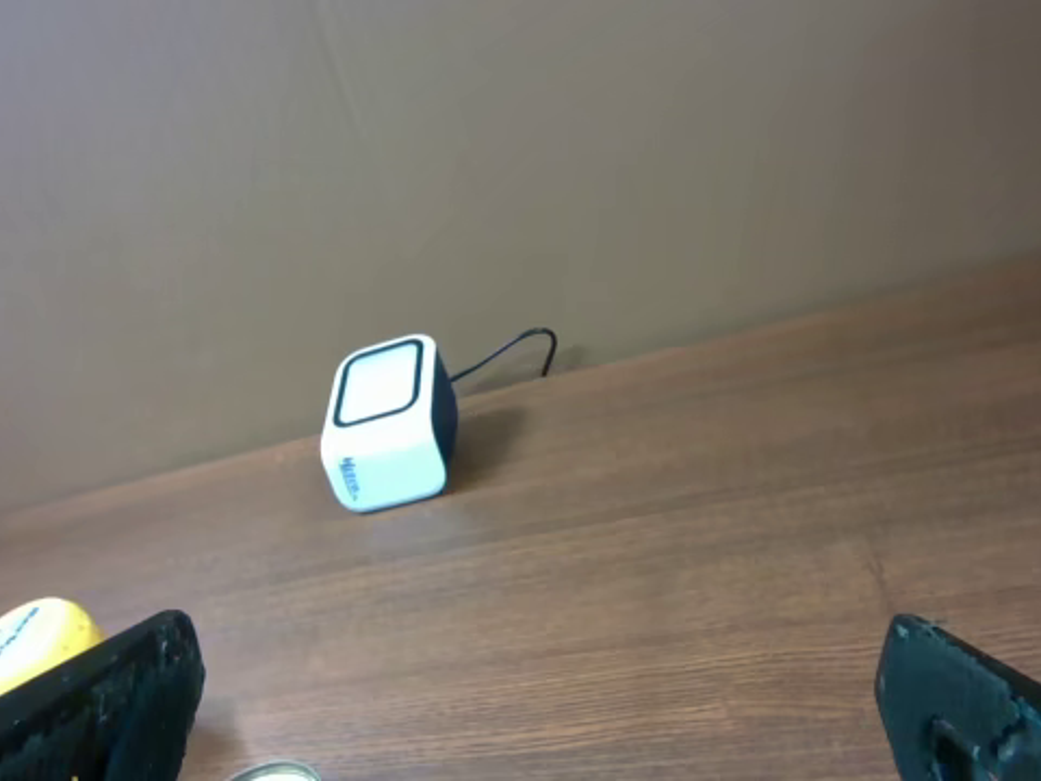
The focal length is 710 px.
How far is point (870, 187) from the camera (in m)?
0.561
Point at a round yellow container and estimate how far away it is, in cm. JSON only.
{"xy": [48, 630], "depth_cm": 33.9}
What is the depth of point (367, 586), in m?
0.445
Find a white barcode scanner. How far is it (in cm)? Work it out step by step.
Pixel: (395, 415)
Edges: (321, 440), (456, 407)
Apparent span = √((456 − 321)² + (440 − 407)²) = 139 px
Actual span ≈ 10.4 cm
Depth = focal length × actual span / apparent span = 710 × 10.4 / 139 = 53.1 cm
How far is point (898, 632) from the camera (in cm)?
9.0
